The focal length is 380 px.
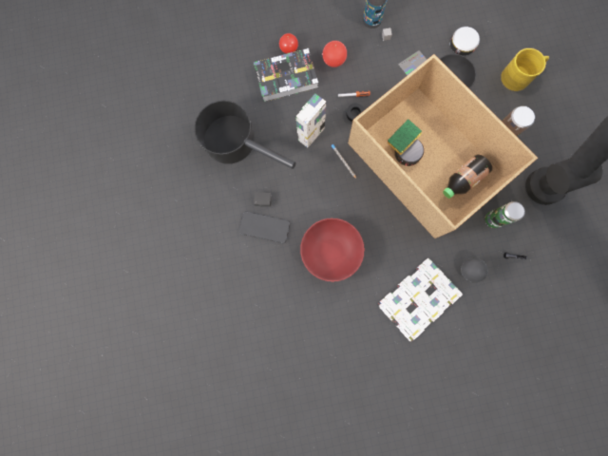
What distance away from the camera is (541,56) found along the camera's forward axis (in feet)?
3.817

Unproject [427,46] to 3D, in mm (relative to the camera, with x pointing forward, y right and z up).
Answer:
(1271, 410, 601)

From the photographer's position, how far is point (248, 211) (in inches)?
47.17

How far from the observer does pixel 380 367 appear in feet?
3.649

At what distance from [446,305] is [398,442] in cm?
40.7

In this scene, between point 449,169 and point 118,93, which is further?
point 118,93

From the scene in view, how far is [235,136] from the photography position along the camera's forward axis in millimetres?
1235

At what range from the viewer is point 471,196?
118.2 cm

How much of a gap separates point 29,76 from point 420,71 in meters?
1.273

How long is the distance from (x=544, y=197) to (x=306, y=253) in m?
0.728

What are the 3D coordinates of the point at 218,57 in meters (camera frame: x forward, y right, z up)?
(1.286, -0.287, 0.570)

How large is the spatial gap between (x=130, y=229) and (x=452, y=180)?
994 mm

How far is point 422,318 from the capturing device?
112.1 centimetres

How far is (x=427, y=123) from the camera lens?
122.4 cm

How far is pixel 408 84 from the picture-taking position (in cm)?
112.6

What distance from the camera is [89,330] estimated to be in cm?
115.3

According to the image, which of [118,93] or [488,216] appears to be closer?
[488,216]

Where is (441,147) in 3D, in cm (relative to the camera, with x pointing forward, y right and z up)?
(121.0, 43.2, 25.3)

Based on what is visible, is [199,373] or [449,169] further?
[449,169]

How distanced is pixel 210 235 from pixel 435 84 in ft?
2.698

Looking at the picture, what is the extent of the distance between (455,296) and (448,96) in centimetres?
59.4
